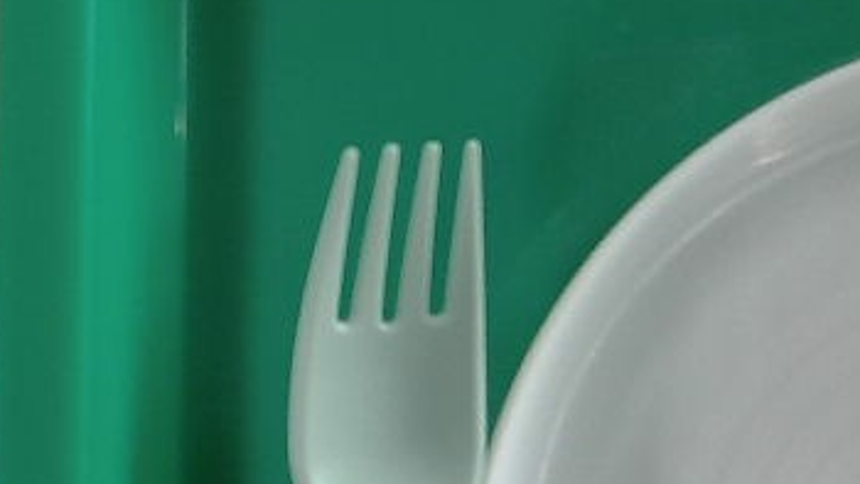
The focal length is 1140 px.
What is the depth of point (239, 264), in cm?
19.2
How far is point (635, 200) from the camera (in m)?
0.194
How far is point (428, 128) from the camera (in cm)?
19.3
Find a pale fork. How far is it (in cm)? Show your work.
Pixel: (387, 391)
Opposite edges: (291, 445), (482, 445)
Span in pixels = 482 - 291 = 191 px
Real span ≈ 2.7 cm
Distance from the camera = focal length · real span / span in pixels = 1140 · 2.7 / 191 = 16.1 cm
